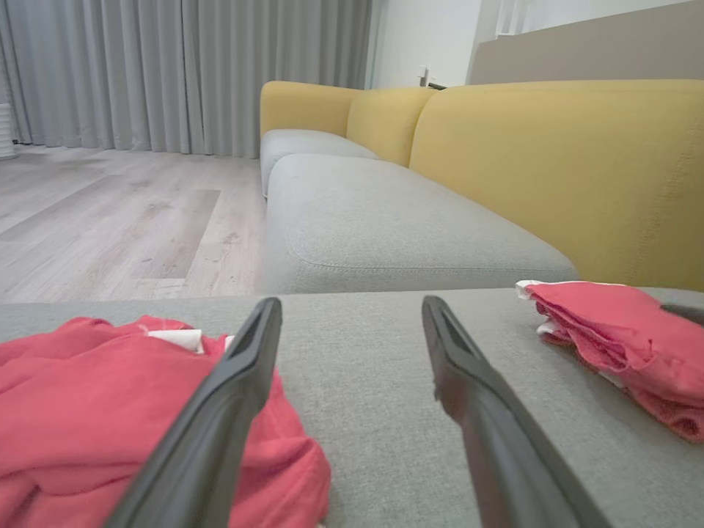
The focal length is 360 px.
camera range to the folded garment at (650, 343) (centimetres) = 23.0
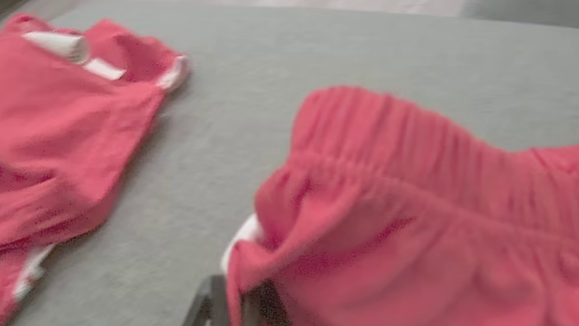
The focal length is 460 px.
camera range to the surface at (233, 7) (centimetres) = 34.4
